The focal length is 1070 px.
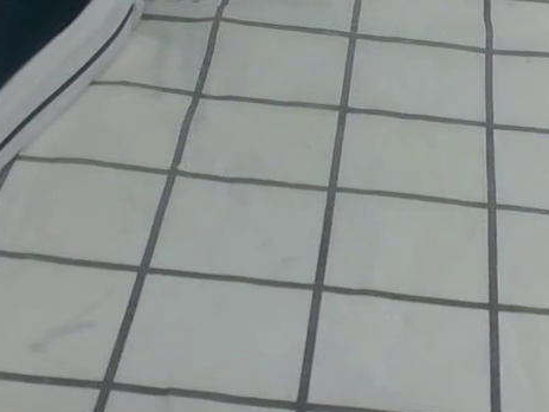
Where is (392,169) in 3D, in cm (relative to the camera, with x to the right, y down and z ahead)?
(3.6, -1.1, 32.9)

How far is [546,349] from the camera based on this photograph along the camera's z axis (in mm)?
280

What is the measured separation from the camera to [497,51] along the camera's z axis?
1.228 feet

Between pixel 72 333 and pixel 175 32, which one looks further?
pixel 175 32

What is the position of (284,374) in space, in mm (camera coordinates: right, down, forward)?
(3, 43, 273)

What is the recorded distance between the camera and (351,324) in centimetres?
28.5

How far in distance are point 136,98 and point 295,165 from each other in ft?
0.197

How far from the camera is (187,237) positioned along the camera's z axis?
307 millimetres

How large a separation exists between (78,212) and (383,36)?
13.2 centimetres

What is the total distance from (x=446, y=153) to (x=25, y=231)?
0.427 ft

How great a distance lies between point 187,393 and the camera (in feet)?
0.881

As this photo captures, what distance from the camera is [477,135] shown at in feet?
1.121

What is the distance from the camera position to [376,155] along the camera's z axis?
33.4 centimetres

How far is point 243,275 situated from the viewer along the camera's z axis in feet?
0.975

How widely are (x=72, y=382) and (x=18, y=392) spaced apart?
1.3cm

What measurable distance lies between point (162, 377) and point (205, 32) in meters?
0.149

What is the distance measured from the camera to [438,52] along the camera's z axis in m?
0.374

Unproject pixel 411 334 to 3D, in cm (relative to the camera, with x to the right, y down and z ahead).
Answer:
(3.6, 3.4, 28.3)

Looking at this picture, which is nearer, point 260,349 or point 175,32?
point 260,349

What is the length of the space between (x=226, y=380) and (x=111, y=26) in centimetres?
13.7
